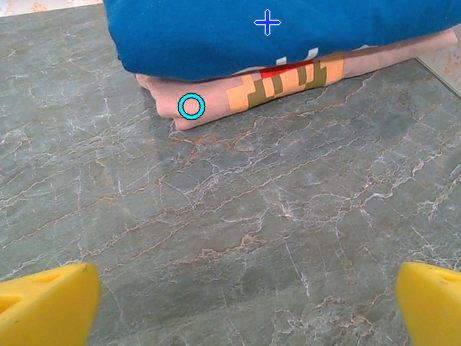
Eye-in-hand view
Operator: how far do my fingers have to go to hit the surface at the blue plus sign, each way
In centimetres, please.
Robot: right: 1.2 centimeters / up: 7.1 centimeters / forward: 12.7 centimeters
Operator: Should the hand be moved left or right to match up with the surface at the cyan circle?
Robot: left
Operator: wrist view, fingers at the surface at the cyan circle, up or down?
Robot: up
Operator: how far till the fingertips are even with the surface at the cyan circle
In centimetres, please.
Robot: 12.9 centimeters
